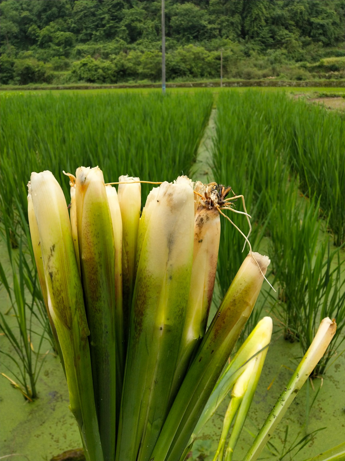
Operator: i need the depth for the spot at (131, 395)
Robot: 45.7cm.
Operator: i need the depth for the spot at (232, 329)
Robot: 45.4cm.
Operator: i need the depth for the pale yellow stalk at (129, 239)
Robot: 46.0cm.
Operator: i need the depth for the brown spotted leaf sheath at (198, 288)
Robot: 45.5cm.
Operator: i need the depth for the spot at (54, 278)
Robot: 42.8cm.
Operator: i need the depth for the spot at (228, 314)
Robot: 45.1cm.
